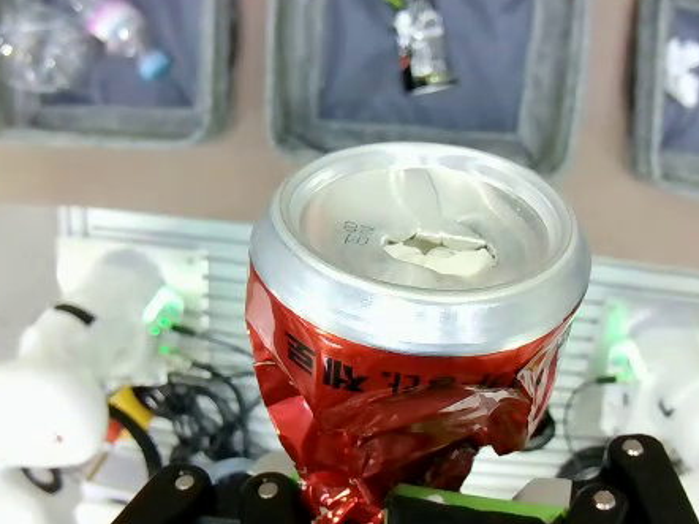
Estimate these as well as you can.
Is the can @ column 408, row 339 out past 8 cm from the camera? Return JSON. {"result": true}
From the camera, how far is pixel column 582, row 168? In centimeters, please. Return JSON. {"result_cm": 58.3}
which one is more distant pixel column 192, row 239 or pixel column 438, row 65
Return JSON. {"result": "pixel column 192, row 239"}
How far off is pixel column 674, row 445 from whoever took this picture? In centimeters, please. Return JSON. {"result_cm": 62.3}
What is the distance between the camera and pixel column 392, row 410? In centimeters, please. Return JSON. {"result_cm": 10.5}
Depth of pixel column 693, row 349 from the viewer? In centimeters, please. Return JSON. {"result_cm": 68.7}
